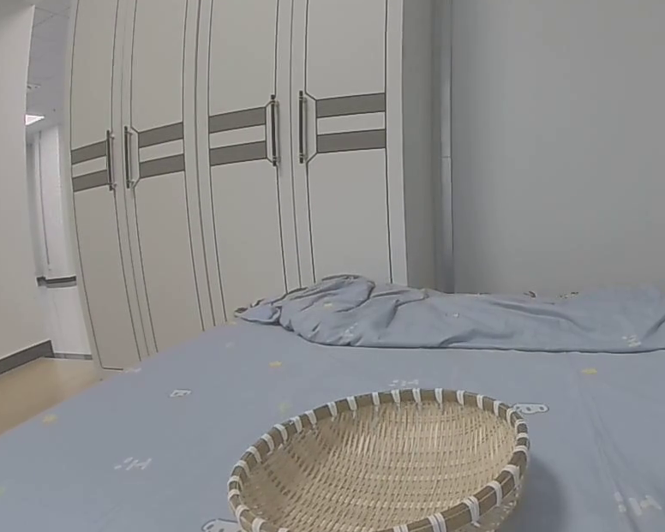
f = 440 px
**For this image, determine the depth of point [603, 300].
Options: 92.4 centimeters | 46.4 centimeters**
92.4 centimeters

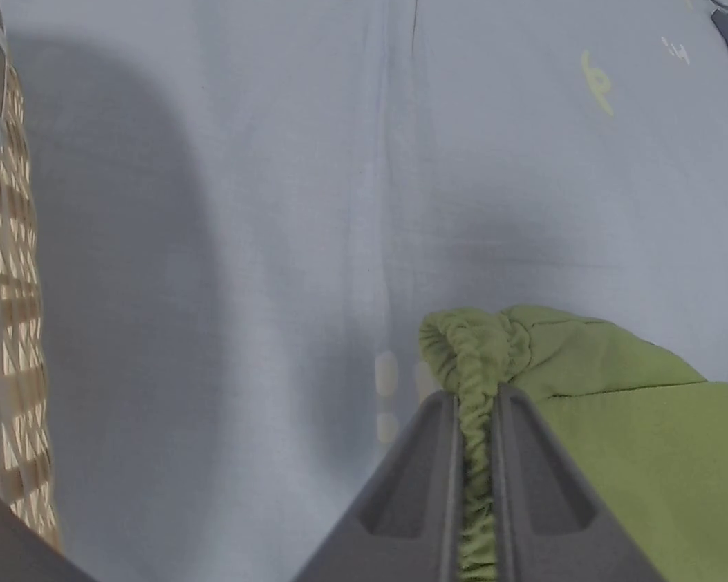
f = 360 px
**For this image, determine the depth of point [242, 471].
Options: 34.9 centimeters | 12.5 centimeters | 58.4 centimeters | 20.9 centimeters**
12.5 centimeters

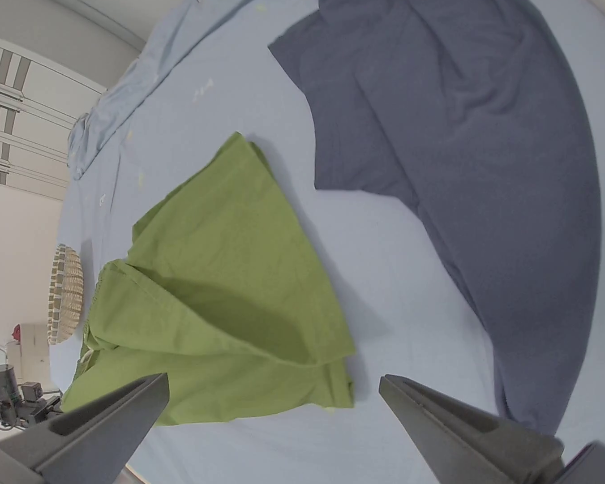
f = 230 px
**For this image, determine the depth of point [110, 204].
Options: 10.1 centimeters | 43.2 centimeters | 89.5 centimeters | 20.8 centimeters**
43.2 centimeters

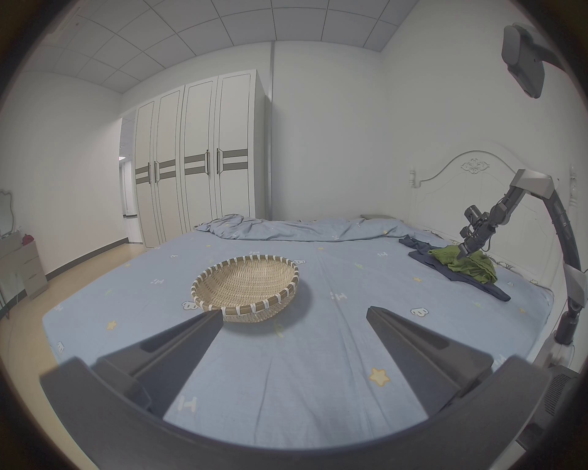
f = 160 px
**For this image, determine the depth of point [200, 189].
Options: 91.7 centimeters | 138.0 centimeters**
138.0 centimeters

